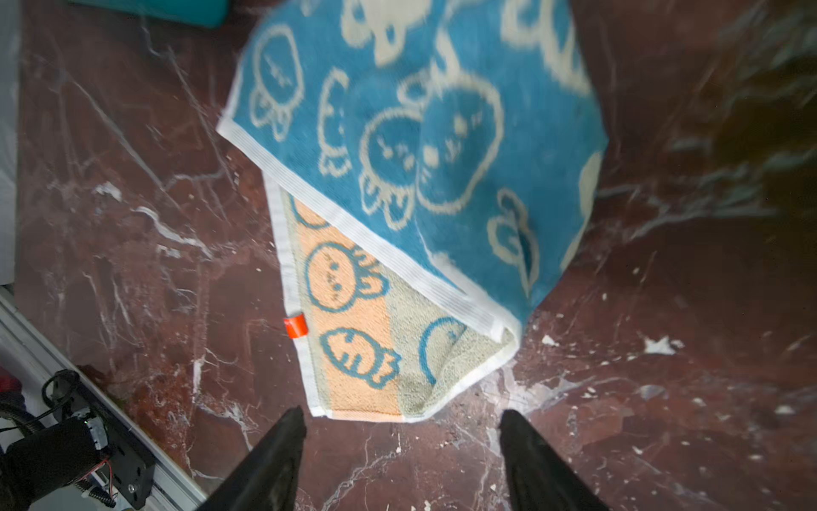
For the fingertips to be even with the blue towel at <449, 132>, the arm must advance 0.06 m.
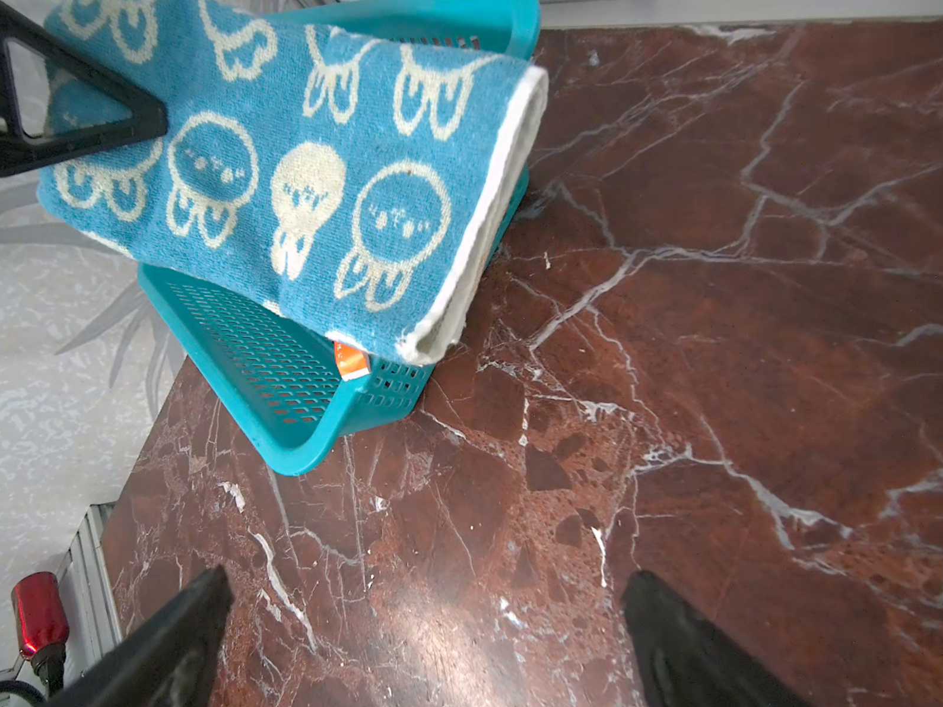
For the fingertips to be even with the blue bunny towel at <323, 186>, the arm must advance 0.16 m.
